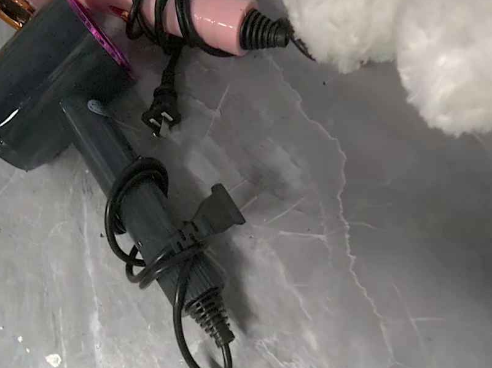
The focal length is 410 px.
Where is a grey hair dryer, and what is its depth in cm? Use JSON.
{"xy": [32, 103], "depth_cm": 28.7}
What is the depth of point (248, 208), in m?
0.28
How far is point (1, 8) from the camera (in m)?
0.35
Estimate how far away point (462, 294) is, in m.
0.23
